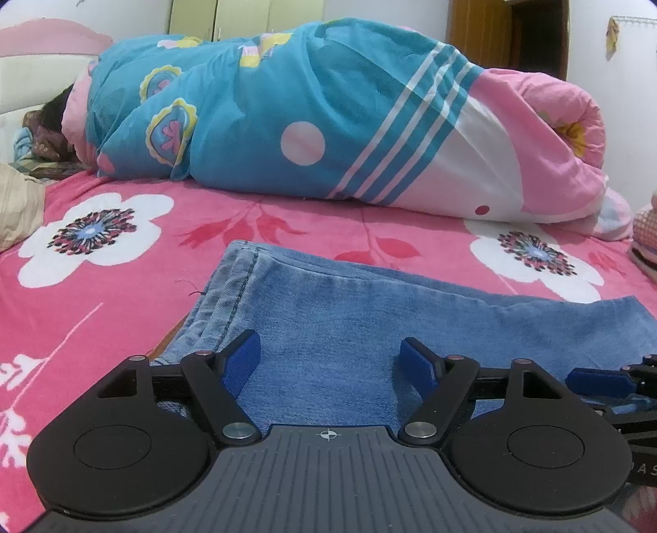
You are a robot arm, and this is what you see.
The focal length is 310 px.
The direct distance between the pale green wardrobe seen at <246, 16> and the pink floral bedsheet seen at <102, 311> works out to 81 in.
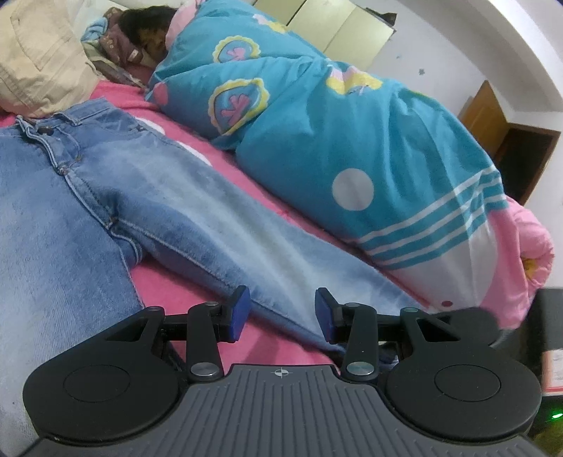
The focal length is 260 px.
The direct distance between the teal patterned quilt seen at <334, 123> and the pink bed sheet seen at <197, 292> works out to 12 in.
